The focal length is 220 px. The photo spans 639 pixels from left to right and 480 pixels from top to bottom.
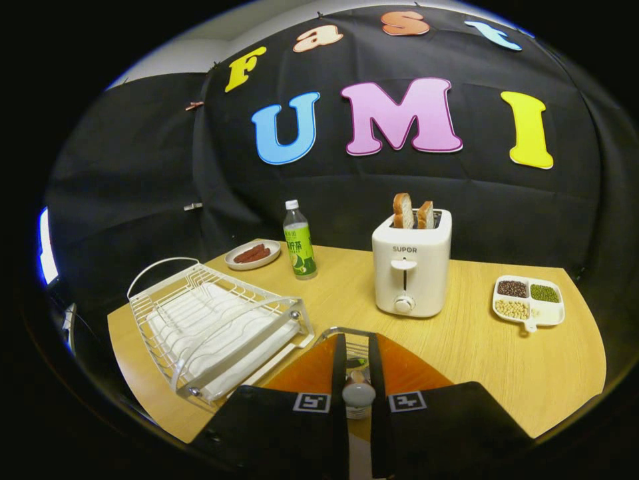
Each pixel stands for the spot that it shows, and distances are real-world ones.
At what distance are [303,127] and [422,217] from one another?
56.3cm

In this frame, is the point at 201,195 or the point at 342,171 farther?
the point at 201,195

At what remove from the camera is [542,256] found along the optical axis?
40.0cm

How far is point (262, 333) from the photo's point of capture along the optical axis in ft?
0.826

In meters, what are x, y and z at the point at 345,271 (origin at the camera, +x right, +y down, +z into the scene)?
(0.064, 0.088, 0.534)

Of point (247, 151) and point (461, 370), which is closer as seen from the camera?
point (461, 370)

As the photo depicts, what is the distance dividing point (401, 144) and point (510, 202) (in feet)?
1.194

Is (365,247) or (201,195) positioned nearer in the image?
(365,247)

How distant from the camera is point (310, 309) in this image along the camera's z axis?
0.399m

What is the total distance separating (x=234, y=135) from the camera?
0.823 meters

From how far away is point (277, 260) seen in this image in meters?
0.670

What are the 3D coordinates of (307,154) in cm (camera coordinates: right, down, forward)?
(-5.1, -32.4, 67.5)

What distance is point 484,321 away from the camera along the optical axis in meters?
0.257

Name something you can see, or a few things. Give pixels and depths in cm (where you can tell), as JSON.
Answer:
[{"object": "spoon", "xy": [359, 395]}, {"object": "plate", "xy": [266, 260], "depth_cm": 62.9}]

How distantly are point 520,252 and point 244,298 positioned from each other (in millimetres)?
763

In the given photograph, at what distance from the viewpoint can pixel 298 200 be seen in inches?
29.76

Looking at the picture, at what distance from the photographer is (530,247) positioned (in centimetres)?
41.9

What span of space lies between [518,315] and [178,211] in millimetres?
1317
